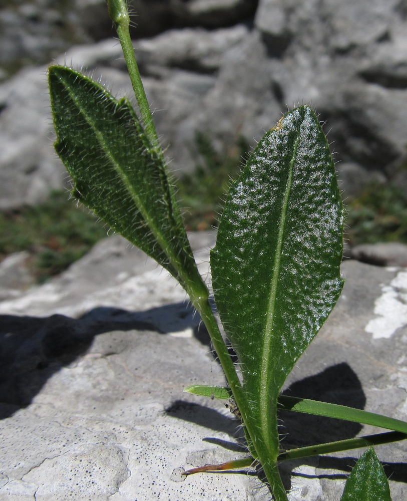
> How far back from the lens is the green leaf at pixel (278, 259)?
6.7 cm.
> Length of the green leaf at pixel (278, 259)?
3.5 cm.
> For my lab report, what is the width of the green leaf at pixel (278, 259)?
1.3 cm.
